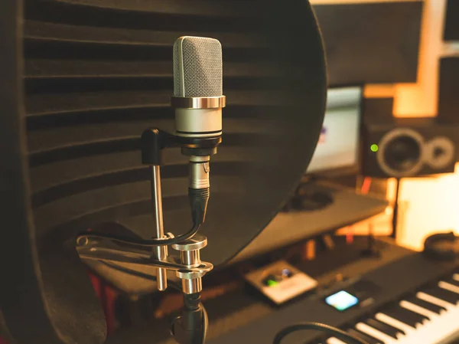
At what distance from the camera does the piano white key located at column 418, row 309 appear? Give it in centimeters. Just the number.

86.1

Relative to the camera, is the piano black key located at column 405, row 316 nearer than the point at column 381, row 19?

yes

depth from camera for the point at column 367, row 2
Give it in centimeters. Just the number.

107.5

